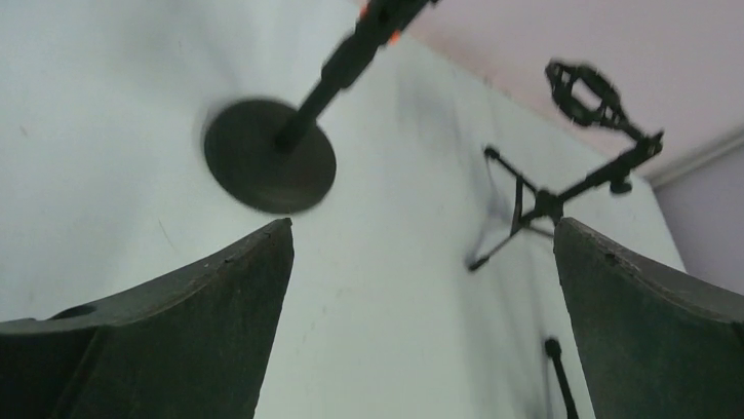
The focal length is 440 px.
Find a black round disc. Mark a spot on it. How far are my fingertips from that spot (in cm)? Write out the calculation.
Where the fingertips would meet: at (423, 229), depth: about 14.9 cm
Black round disc: at (278, 182), depth: about 35.4 cm
Forward = object depth - fingertip depth = 35.4 - 14.9 = 20.5 cm
Right of the fingertips: about -11.8 cm
Down from the fingertips: about -1.2 cm
Total distance = sqrt(forward^2 + right^2 + down^2) = sqrt(20.5^2 + (-11.8)^2 + (-1.2)^2) = 23.7 cm
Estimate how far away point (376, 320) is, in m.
0.360
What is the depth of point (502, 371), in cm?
42.0
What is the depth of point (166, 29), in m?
0.372
